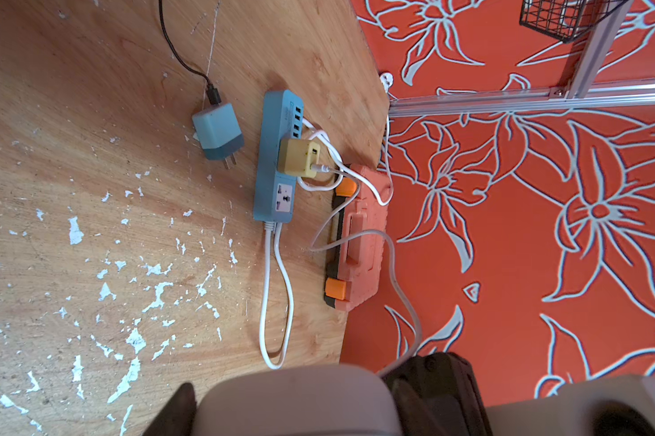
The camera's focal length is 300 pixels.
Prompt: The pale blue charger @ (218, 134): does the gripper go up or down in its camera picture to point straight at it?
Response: up

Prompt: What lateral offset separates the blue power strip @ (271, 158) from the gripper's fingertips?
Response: 2.5cm left

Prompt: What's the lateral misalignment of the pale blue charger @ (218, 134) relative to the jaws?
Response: 7.4cm left

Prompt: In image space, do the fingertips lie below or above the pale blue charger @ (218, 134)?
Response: below

